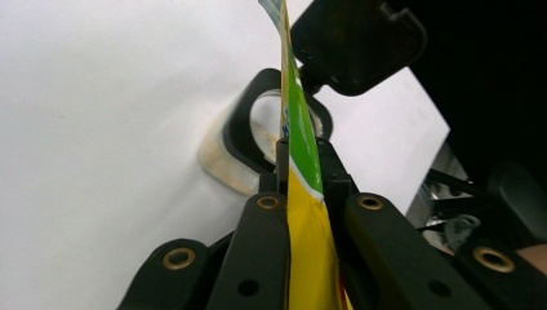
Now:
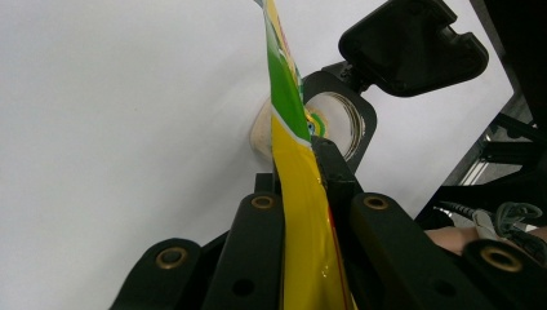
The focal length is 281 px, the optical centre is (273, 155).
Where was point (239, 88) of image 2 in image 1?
[188, 105]
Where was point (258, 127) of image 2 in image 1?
[209, 144]
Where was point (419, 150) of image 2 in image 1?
[378, 178]
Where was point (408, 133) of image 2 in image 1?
[365, 161]
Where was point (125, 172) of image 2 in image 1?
[37, 191]
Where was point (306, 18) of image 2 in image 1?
[256, 48]
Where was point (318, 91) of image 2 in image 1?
[270, 88]
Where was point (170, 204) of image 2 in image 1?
[95, 234]
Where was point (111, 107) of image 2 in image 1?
[30, 113]
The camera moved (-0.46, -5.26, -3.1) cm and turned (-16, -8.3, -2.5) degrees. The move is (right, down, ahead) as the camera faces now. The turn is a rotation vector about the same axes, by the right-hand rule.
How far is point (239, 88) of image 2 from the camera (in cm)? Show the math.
Same point in image 1: (188, 105)
Lens distortion: small
Without the rotation = (188, 105) rotated by (16, 8.3, 2.5) degrees = (229, 17)
Disparity in y = 17 - 88 = -71 px
Pixels from centre = 17 - 155 = -138 px
Depth = (focal length * move down - pixels from centre * move ahead) / disparity = (281 * (-5.26) - (-138) * (-3.1)) / (-71) = (-1478.06 - 427.8) / (-71) = -1905.86 / (-71) = 26.8 cm
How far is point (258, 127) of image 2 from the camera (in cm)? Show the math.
Same point in image 1: (209, 144)
Lens distortion: small
Without the rotation = (209, 144) rotated by (16, 8.3, 2.5) degrees = (251, 61)
Disparity in y = 61 - 127 = -66 px
Pixels from centre = 61 - 155 = -94 px
Depth = (focal length * move down - pixels from centre * move ahead) / disparity = (281 * (-5.26) - (-94) * (-3.1)) / (-66) = (-1478.06 - 291.4) / (-66) = -1769.46 / (-66) = 26.8 cm
